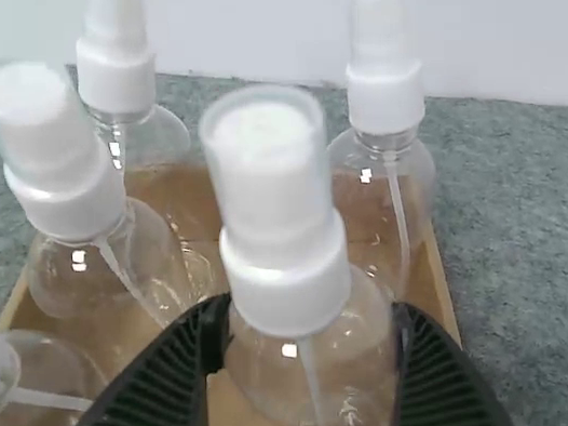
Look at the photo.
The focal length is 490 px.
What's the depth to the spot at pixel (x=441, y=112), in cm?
31.9 centimeters

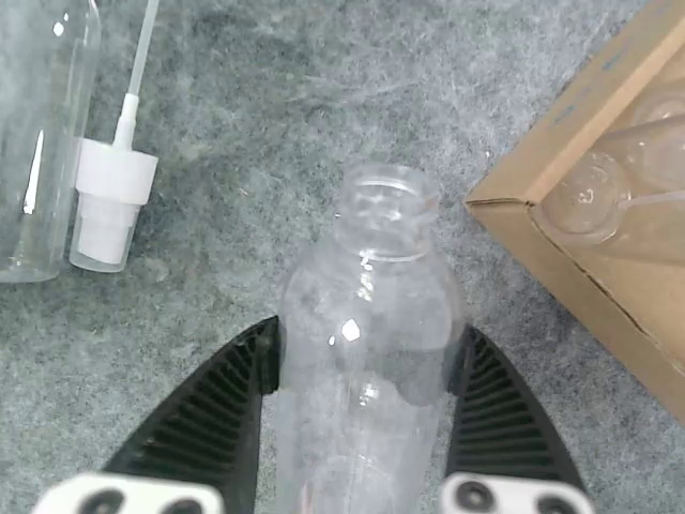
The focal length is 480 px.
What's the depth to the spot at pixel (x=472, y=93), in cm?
17.7 centimeters

